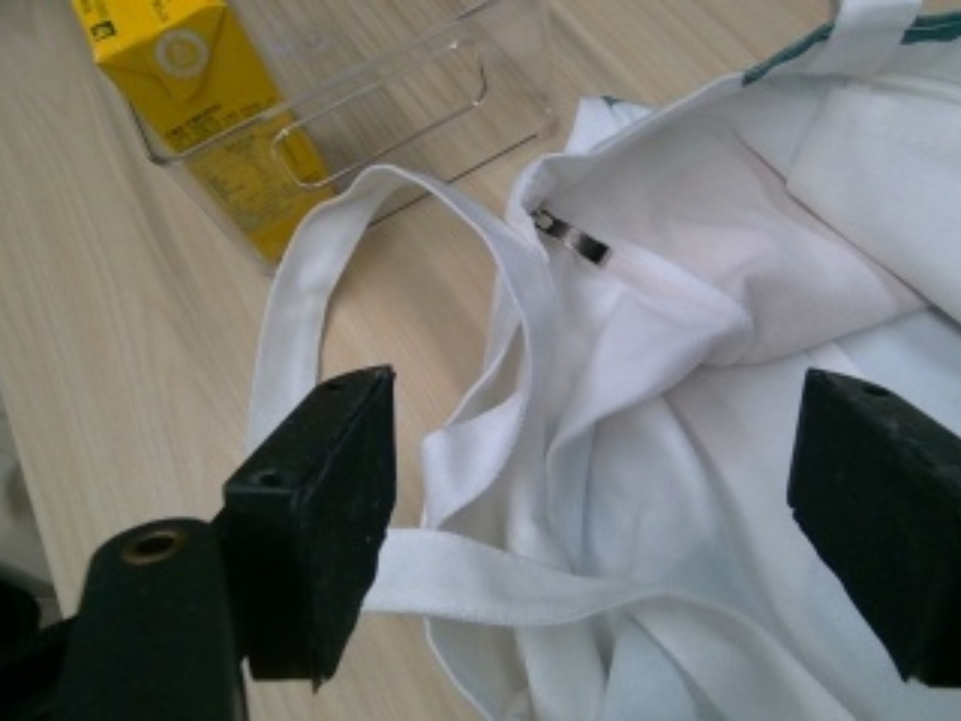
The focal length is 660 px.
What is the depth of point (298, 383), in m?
0.257
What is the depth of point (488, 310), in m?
0.267
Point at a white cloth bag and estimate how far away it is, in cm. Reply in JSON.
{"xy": [878, 217], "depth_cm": 23.3}
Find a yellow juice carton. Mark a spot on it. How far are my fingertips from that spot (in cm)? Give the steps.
Where the fingertips would meet: pixel (582, 398), depth ≈ 11.2 cm
Yellow juice carton: pixel (175, 52), depth ≈ 19.1 cm
Ahead = object depth − fingertip depth = 19.1 − 11.2 = 7.9 cm
Right of the fingertips ≈ -11.4 cm
Down from the fingertips ≈ -9.7 cm
Total distance = √(ahead² + right² + down²) = √(7.9² + (-11.4)² + (-9.7)²) = 16.9 cm
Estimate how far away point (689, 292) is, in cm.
22.3
